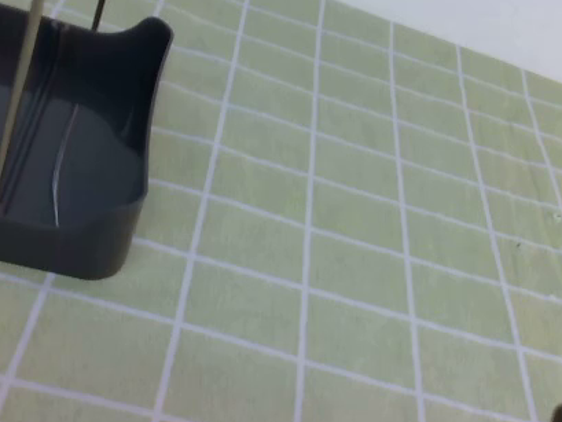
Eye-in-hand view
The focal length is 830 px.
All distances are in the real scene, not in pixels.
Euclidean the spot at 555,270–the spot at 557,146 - 14.8 cm
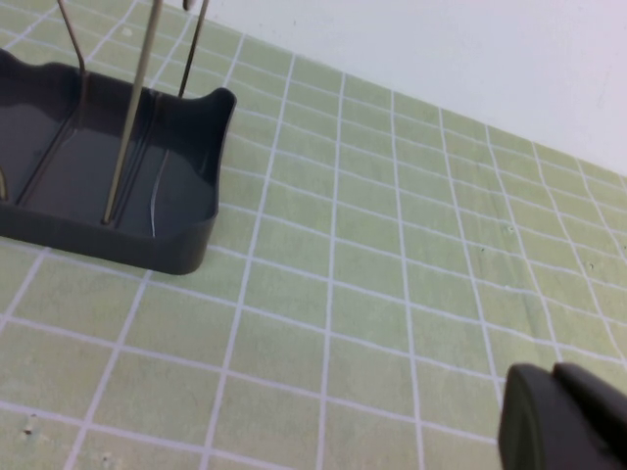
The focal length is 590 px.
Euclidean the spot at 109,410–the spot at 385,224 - 25.0 cm
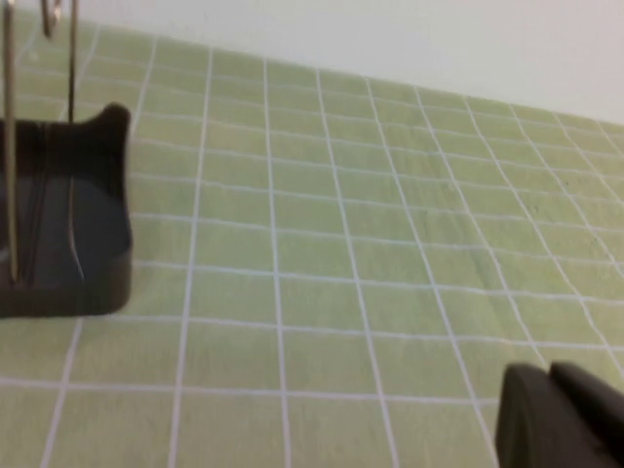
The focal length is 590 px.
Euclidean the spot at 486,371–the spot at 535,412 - 26.8 cm
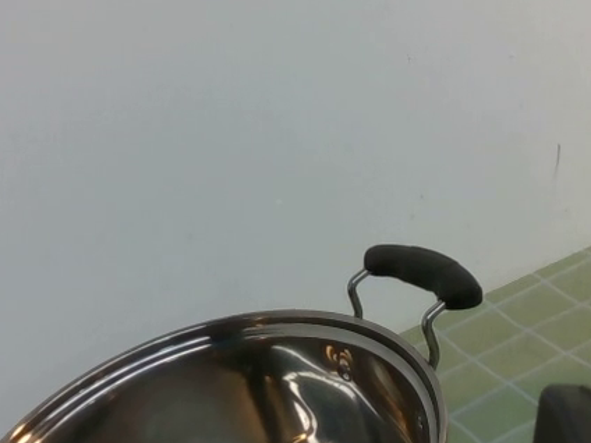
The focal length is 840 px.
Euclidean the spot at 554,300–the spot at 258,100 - 29.4 cm
